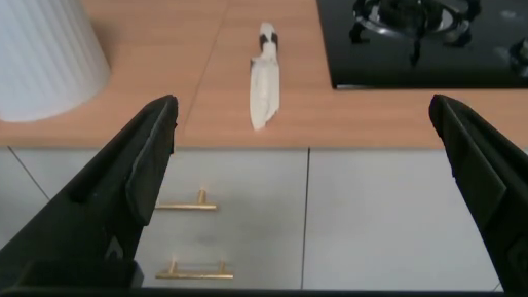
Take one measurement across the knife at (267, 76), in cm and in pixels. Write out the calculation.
Physical size ≈ 4.0 cm
Edge pixels: (250, 76), (279, 76)
Apparent size = 279 − 250 = 29 px
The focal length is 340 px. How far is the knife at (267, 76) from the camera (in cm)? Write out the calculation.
Distance from the camera = focal length × physical size ÷ apparent size = 340 × 4.0 ÷ 29 = 46.9 cm
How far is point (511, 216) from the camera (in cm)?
8.1
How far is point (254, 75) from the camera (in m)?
0.45
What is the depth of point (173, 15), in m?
0.58
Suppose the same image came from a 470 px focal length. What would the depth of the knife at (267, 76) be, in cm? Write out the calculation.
Distance from the camera = focal length × physical size ÷ apparent size = 470 × 4.0 ÷ 29 = 64.8 cm
